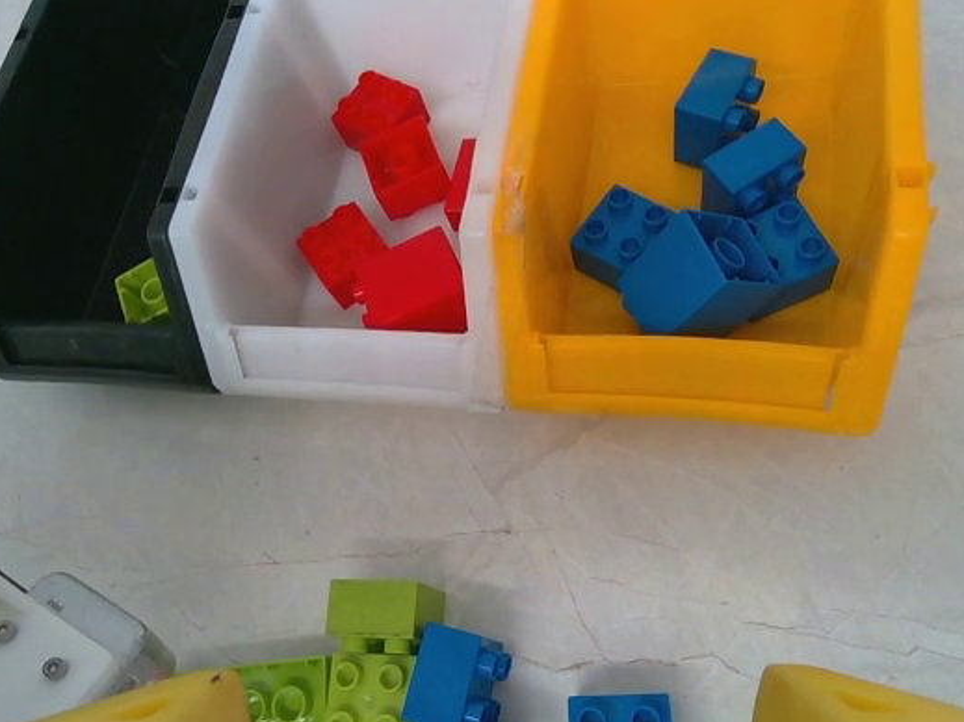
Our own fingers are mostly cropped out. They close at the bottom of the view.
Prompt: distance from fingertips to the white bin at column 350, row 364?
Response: approx 193 mm

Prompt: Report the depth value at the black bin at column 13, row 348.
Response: It's about 318 mm away.

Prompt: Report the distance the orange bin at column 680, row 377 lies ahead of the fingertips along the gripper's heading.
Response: 152 mm along the approach axis.

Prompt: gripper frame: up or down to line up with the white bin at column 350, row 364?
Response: In the gripper frame, pointing straight at the white bin at column 350, row 364 requires the gripper to move down.

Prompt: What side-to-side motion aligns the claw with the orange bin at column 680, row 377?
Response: For the orange bin at column 680, row 377: 60 mm to the right.

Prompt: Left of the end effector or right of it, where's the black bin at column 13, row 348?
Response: Left, as far as I can tell.

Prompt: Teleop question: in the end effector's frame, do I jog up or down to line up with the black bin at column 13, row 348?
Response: To aim directly at the black bin at column 13, row 348, the end effector must shift, in its own frame, down.

